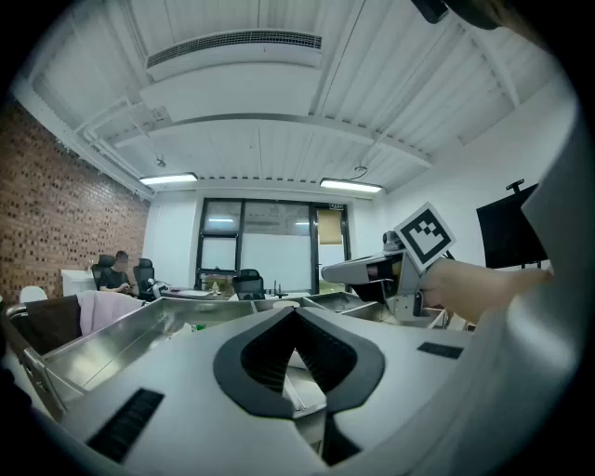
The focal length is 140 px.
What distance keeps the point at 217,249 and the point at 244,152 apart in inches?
83.36

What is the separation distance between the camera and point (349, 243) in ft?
11.423

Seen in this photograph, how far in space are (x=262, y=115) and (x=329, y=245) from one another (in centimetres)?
289.2

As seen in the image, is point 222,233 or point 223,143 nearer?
point 223,143

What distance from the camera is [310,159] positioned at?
2346mm

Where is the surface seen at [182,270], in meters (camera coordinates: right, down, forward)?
(-2.380, 0.668, 2.405)

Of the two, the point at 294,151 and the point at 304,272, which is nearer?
the point at 294,151

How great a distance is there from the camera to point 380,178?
2839 millimetres

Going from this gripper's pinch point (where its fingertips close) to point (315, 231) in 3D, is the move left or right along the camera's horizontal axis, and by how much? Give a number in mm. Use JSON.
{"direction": "right", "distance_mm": 434}

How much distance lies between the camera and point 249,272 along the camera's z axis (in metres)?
2.052

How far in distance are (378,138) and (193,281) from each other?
168.33 inches

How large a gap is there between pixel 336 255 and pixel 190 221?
11.333ft

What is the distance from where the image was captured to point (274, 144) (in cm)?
197.2

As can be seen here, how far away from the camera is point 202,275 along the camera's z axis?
2.735m

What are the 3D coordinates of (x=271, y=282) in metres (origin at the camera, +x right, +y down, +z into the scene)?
(-0.587, 0.987, 3.018)

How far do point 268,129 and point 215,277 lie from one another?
9.791ft

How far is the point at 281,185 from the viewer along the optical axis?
9.812 feet

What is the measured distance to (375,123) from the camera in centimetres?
148.0

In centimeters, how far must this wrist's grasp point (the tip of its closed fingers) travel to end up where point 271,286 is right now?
312.3

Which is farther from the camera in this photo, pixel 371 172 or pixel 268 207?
pixel 268 207

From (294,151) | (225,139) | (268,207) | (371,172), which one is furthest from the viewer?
(268,207)

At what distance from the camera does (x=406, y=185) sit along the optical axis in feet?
8.812

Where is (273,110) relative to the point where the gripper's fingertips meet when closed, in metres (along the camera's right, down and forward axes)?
(-0.232, -1.275, 0.945)

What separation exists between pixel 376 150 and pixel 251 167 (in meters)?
2.309

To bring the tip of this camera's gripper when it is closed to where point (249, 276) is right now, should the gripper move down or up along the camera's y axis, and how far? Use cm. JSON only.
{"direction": "down", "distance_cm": 53.2}

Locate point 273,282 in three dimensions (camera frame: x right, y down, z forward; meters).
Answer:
(-0.525, 0.989, 3.027)

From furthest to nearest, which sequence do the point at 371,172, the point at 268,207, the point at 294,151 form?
1. the point at 268,207
2. the point at 371,172
3. the point at 294,151
